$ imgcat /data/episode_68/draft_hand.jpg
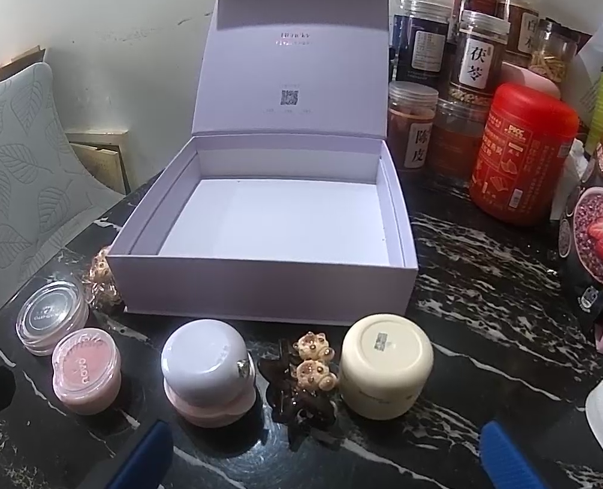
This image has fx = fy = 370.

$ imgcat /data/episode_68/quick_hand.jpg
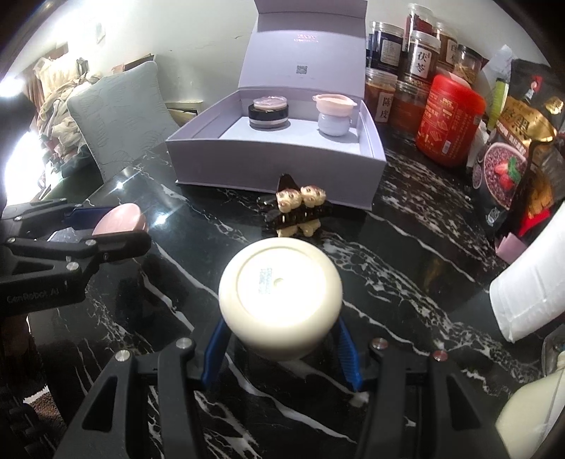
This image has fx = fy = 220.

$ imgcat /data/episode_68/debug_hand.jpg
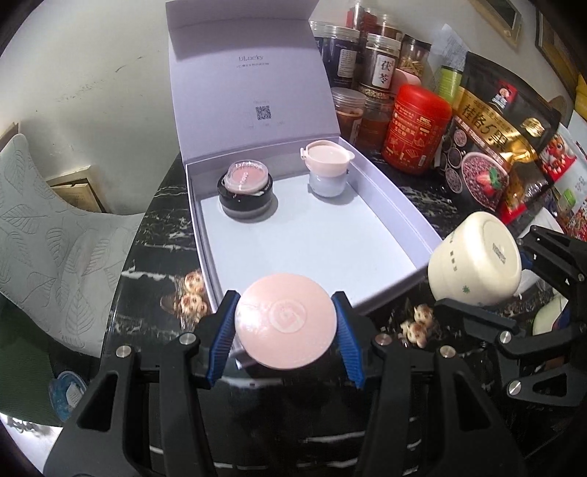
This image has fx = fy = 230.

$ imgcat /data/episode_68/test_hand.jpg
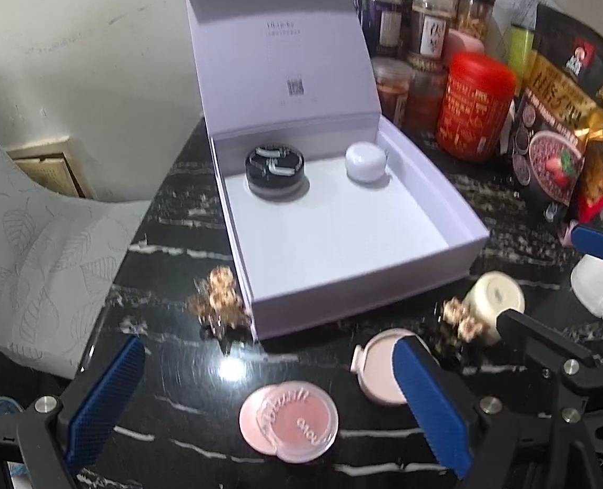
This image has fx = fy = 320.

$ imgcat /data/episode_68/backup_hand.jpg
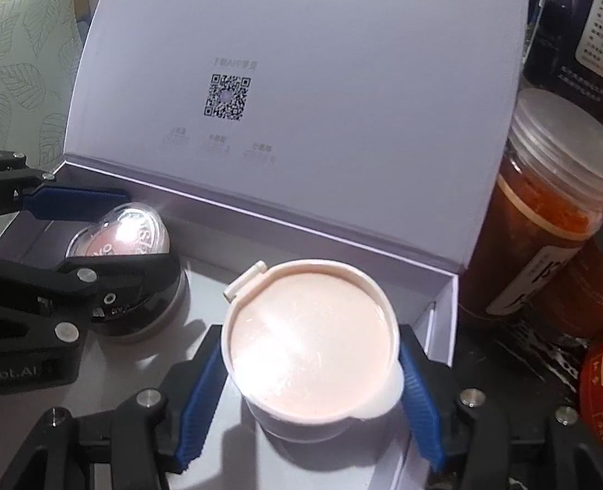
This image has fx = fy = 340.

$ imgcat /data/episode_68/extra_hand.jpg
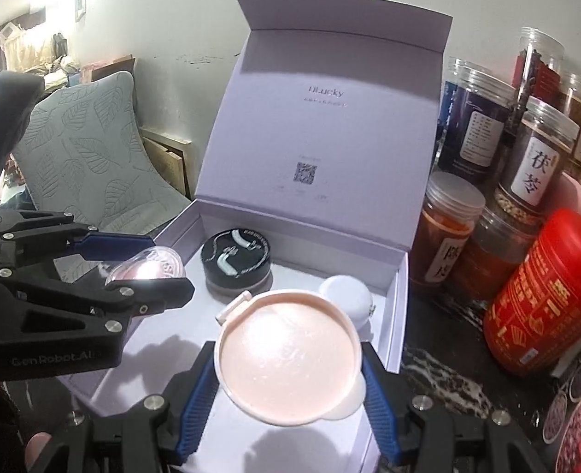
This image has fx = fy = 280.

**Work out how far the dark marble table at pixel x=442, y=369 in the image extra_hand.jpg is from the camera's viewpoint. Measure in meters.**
0.209 m.

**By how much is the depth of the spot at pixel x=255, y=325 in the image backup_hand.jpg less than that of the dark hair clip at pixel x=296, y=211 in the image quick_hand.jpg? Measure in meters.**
0.053 m.

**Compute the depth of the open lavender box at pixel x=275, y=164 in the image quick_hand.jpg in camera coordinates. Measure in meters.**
0.189 m.

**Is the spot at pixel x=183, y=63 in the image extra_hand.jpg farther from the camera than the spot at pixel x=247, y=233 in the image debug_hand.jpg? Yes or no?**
Yes.

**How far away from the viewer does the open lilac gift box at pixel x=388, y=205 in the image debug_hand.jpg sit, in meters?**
0.254 m.

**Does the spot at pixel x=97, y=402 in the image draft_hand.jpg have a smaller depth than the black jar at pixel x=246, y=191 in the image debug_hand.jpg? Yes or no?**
Yes.

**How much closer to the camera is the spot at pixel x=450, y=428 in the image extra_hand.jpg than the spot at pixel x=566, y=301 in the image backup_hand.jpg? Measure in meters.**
0.082 m.

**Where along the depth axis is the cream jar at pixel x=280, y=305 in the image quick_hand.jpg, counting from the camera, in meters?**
0.080 m.

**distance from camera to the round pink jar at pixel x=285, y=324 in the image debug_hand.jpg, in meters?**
0.095 m.

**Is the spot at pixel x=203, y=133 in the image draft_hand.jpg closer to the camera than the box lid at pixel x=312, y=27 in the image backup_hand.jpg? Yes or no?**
No.

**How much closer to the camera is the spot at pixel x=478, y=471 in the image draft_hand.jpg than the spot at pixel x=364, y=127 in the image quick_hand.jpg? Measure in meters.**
0.089 m.

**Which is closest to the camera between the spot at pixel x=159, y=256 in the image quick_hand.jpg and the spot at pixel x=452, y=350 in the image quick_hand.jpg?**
The spot at pixel x=452, y=350 in the image quick_hand.jpg.

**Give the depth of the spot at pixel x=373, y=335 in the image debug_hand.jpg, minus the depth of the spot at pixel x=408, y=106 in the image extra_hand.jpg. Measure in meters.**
-0.155 m.

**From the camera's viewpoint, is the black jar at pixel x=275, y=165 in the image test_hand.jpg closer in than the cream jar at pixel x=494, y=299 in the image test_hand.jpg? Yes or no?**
No.

